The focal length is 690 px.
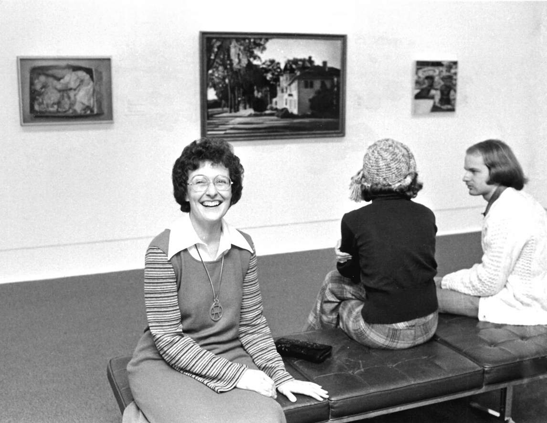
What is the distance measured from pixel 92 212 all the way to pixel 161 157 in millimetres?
1052

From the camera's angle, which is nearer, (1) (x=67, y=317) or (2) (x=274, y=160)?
(1) (x=67, y=317)

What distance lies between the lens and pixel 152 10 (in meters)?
8.06

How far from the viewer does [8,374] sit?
5355 millimetres

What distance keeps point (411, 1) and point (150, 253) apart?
23.6 feet

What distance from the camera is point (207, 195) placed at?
3.57m

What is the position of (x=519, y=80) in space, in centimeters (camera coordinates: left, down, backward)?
(-371, -197, -1047)

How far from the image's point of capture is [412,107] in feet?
31.9

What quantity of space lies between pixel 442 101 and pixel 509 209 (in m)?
5.32

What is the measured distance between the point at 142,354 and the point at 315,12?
6349mm

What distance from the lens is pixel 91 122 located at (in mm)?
7992

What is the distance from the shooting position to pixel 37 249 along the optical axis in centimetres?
806

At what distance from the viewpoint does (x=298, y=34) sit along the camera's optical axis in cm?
880

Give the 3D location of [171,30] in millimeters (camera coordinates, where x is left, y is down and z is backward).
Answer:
(1204, -2134, -8195)

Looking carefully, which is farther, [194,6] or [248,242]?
[194,6]

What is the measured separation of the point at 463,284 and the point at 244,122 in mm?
4459

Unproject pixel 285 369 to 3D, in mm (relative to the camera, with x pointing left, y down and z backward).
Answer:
(-66, 885, -3891)

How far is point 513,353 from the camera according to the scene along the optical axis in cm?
427

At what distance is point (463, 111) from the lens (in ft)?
33.2

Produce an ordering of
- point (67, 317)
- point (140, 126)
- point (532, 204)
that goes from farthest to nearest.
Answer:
1. point (140, 126)
2. point (67, 317)
3. point (532, 204)

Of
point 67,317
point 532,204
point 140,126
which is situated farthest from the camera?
point 140,126

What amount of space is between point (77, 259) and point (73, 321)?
1773 millimetres

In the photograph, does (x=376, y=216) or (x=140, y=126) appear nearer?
(x=376, y=216)
